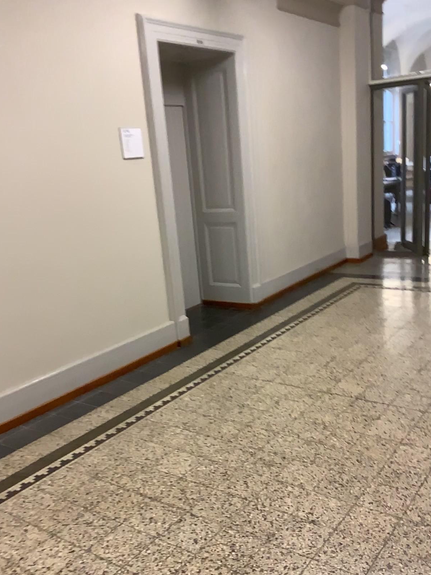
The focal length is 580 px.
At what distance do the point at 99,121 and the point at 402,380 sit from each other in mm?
2659

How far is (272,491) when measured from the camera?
2609 millimetres

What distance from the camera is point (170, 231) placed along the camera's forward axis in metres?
4.64

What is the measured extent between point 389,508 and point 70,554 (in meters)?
1.33

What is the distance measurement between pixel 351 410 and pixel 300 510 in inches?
40.6

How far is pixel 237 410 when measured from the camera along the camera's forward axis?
3472 millimetres

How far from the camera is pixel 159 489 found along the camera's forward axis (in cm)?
270

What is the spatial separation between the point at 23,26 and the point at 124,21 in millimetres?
876

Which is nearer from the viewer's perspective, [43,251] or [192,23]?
[43,251]

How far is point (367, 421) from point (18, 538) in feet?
6.17

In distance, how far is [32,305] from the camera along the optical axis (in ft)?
11.9

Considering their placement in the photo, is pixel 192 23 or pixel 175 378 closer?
pixel 175 378

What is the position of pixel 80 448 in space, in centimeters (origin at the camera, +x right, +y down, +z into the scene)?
(-74, 88, 315)

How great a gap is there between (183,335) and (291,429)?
1824 millimetres

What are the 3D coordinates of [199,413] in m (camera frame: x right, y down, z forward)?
(-0.09, 0.76, 3.48)

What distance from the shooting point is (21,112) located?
3463 millimetres

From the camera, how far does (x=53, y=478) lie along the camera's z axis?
2.86m

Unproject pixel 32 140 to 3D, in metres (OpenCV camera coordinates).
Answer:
(-1.11, -0.89, 3.54)

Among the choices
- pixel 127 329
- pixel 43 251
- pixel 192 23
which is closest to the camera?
pixel 43 251

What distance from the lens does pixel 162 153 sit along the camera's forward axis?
176 inches

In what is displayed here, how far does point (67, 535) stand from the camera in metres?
2.40

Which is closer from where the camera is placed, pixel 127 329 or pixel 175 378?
pixel 175 378

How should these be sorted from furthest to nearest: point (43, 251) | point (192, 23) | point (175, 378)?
1. point (192, 23)
2. point (175, 378)
3. point (43, 251)
